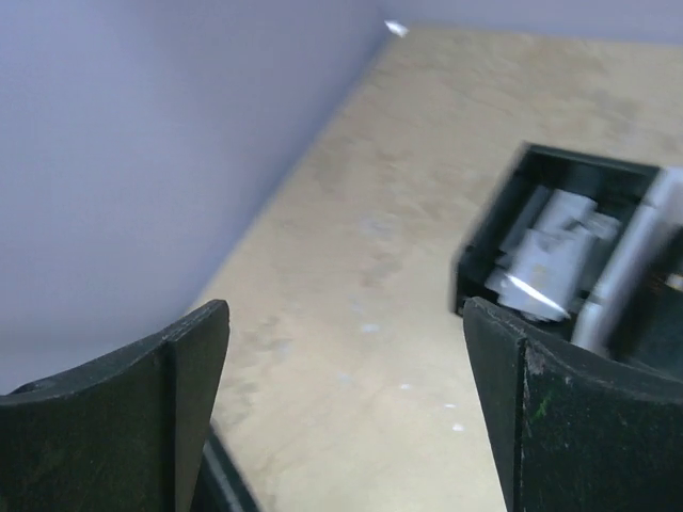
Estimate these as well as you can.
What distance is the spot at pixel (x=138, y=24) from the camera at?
0.542 m
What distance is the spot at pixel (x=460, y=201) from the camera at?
0.518 m
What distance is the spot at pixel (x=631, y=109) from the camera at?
0.446 m
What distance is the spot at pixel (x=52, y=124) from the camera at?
0.535 m
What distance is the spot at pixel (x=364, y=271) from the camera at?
0.554 m
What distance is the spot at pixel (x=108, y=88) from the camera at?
0.553 m
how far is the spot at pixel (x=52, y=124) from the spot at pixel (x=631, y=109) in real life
0.693 m
